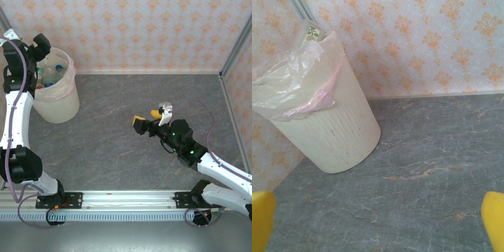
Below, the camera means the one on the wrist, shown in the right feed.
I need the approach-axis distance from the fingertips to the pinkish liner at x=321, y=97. 333 mm from the fingertips.
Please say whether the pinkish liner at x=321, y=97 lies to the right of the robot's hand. No
